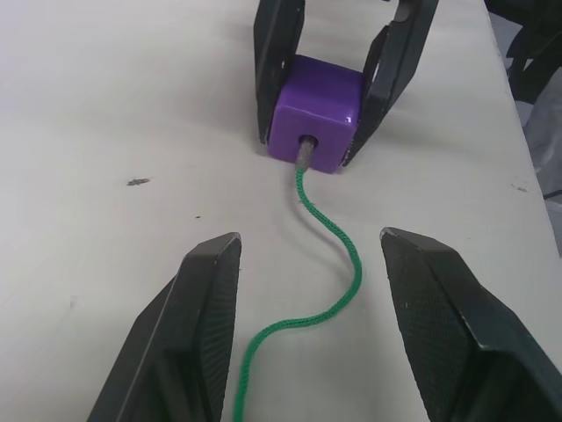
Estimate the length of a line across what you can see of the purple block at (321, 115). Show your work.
Physical size ≈ 3.1 cm
Edge pixels: (276, 103), (356, 125)
Apparent size = sqrt((356 - 276)^2 + (125 - 103)^2) = 83 px
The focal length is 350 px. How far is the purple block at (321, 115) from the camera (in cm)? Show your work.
Distance from the camera = focal length * physical size / apparent size = 350 * 3.1 / 83 = 13.1 cm
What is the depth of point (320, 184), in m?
0.14
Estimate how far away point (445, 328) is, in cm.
6.5
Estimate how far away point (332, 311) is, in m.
0.11
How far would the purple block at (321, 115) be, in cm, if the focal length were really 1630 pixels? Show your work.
Distance from the camera = focal length * physical size / apparent size = 1630 * 3.1 / 83 = 60.9 cm
